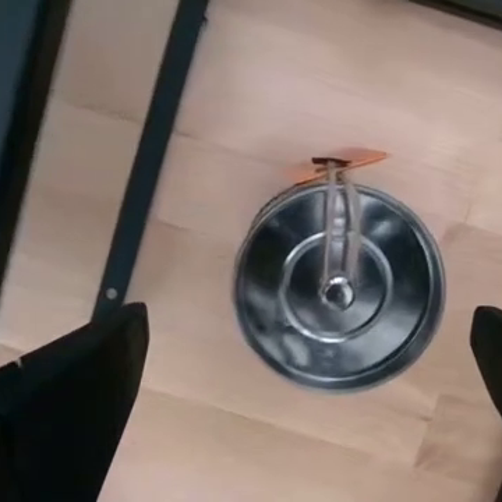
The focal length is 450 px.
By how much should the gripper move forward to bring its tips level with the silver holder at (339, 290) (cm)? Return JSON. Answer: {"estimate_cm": 5.1}
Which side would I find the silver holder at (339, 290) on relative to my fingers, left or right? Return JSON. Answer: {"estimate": "right"}
